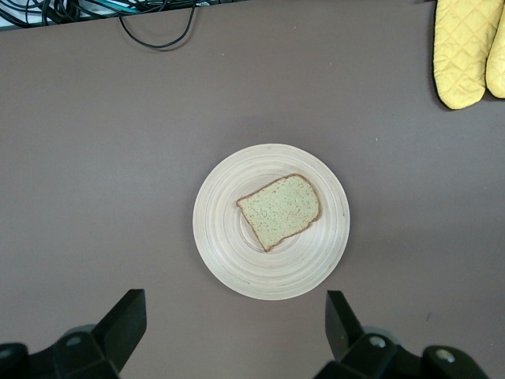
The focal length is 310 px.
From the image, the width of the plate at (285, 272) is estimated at 298 mm.
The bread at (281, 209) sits 592 mm from the camera.
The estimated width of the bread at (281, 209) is 140 mm.
